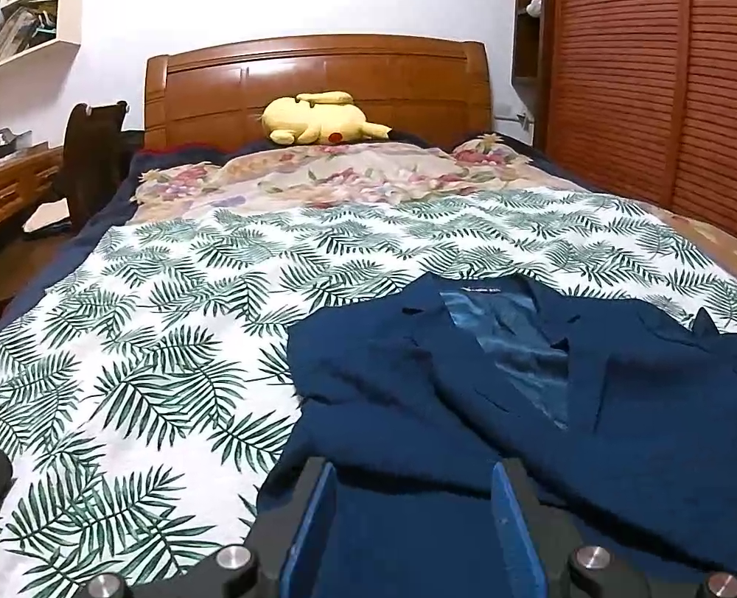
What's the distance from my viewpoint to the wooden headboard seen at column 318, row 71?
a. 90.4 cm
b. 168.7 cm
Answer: b. 168.7 cm
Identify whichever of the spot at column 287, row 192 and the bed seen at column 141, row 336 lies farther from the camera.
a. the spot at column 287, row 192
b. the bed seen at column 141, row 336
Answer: a. the spot at column 287, row 192
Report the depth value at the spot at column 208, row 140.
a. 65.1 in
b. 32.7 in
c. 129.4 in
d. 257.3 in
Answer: a. 65.1 in
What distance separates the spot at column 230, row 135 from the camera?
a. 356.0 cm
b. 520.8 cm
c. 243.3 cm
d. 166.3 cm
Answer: d. 166.3 cm
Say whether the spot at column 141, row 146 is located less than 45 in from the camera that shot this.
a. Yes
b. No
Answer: b. No
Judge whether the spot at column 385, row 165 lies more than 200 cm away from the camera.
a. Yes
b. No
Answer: b. No
